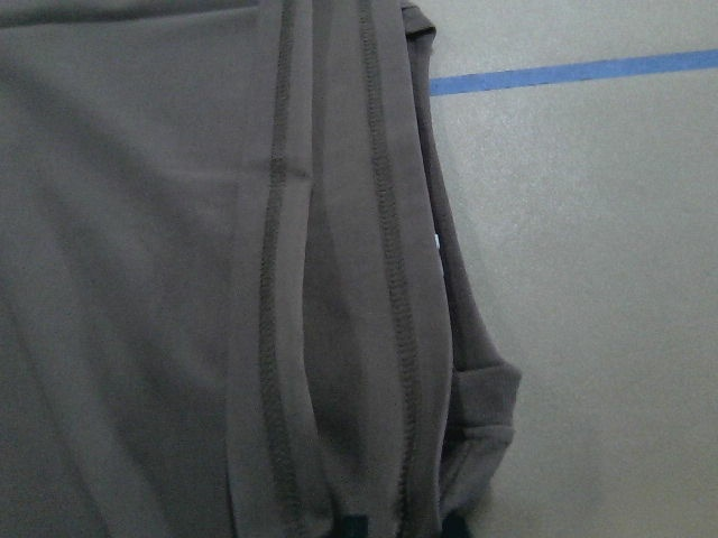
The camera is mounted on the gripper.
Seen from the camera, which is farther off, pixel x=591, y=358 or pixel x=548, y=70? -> pixel x=548, y=70
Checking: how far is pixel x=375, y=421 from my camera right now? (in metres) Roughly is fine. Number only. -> 0.18
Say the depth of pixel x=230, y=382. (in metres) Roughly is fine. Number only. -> 0.18
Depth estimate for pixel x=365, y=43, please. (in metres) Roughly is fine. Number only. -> 0.25
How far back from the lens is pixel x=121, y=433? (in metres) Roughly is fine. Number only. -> 0.19
